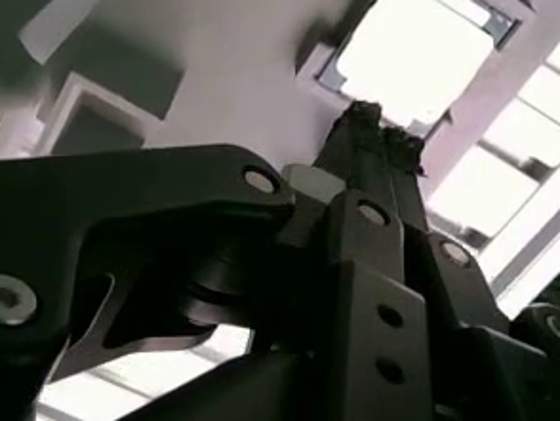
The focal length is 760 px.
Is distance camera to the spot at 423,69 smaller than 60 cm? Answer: Yes.
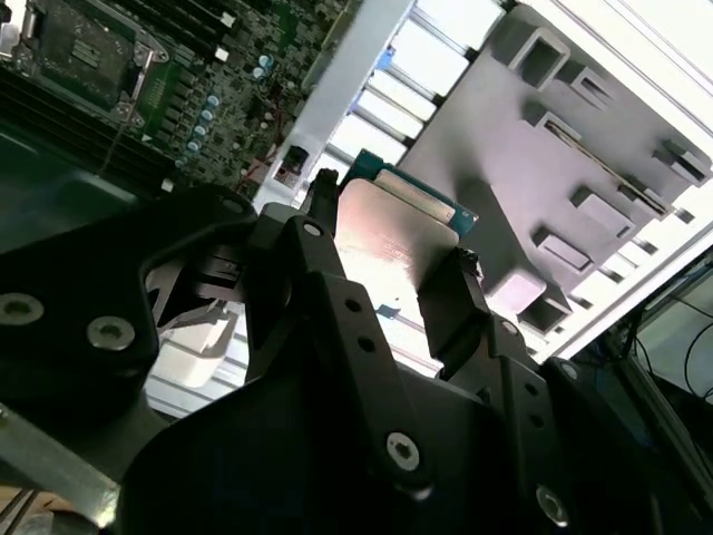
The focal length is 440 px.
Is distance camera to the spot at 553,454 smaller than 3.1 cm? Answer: No.
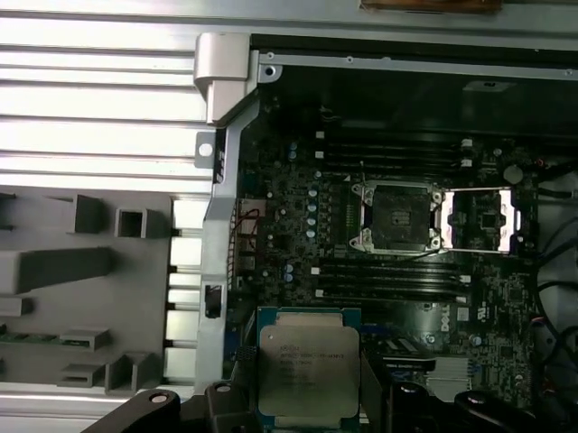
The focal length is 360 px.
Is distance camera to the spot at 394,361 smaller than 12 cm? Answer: No.
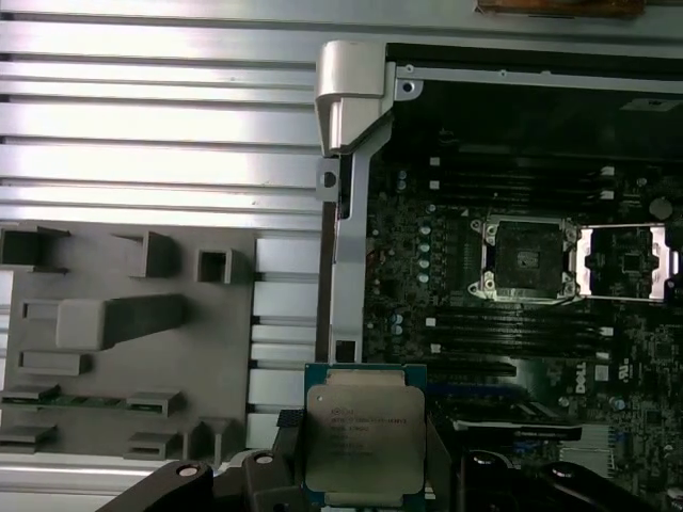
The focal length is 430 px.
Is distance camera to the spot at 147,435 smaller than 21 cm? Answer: No.
